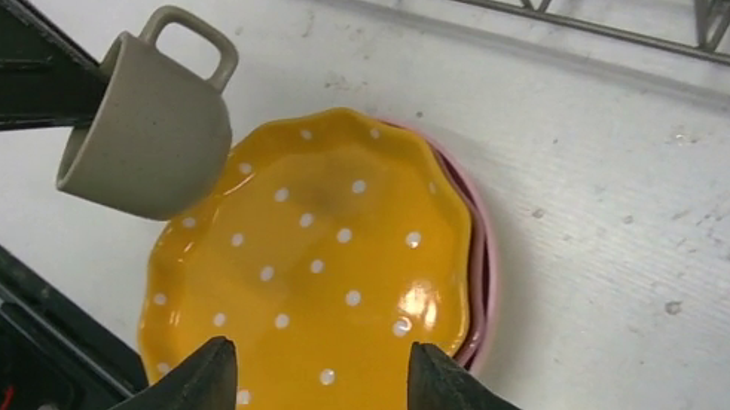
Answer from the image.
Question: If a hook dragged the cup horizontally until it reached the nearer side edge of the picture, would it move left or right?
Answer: left

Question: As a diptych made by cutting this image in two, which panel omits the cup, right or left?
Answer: right

